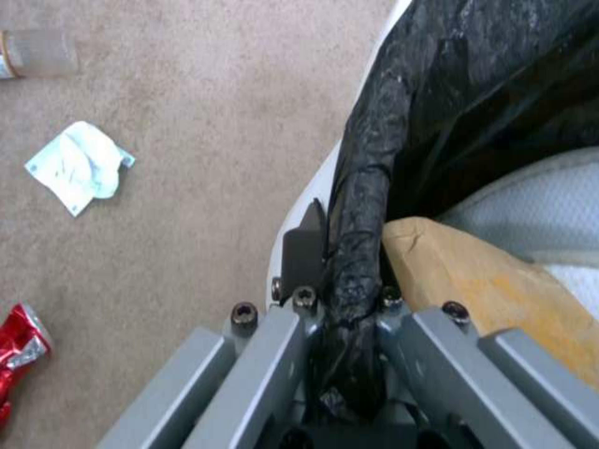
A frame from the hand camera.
I'm about to grab the crumpled white tissue. How wide is it?
110 mm
Compute the depth of the crumpled white tissue in camera coordinates.
428 mm
